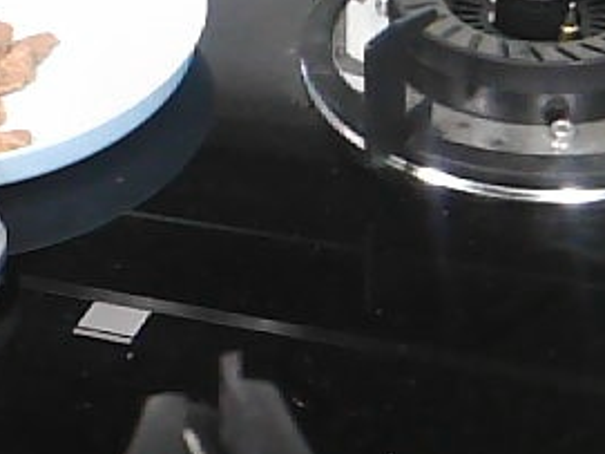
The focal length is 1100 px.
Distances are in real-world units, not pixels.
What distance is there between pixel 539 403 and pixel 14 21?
0.928 feet

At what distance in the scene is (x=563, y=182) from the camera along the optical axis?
1.216ft

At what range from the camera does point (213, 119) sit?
0.42 metres

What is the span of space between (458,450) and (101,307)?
0.12 m

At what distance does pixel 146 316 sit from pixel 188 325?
14mm

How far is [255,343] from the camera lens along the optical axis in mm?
335

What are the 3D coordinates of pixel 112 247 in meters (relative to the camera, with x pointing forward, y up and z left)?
(0.366, -0.007, 0.064)

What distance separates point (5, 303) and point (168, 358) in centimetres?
6.0

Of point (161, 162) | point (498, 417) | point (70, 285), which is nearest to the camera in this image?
point (498, 417)

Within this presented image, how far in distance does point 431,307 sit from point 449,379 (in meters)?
0.03

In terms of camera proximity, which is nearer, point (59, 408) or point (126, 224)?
point (59, 408)

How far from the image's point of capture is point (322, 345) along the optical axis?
33.3cm

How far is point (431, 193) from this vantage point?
381 millimetres

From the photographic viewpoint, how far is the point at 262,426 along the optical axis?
0.10 m

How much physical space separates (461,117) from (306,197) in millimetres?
63

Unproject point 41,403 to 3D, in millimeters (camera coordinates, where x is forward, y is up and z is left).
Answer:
(319, -52, 76)

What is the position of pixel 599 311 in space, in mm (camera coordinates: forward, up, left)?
(340, -25, -87)

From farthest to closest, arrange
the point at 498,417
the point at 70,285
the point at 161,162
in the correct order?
1. the point at 161,162
2. the point at 70,285
3. the point at 498,417

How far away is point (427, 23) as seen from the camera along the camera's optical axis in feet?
1.28

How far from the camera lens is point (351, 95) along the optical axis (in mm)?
409

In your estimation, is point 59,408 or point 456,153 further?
point 456,153

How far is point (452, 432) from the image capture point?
12.16 inches

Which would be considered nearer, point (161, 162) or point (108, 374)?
point (108, 374)
